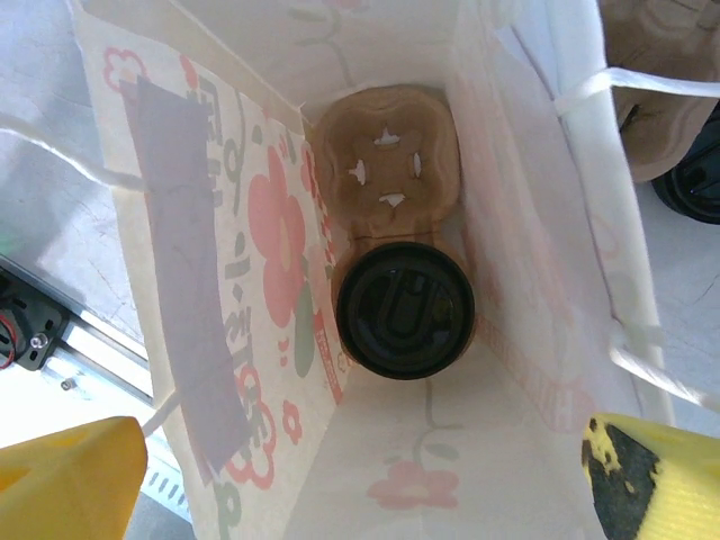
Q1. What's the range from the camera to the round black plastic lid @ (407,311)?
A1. About 0.274 m from the camera.

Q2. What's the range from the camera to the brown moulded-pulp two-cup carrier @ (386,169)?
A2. About 0.371 m from the camera.

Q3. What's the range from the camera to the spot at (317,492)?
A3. About 0.208 m from the camera.

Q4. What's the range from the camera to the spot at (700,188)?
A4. About 0.328 m from the camera.

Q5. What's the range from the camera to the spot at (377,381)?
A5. About 0.319 m from the camera.

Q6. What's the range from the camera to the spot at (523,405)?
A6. About 0.242 m from the camera.

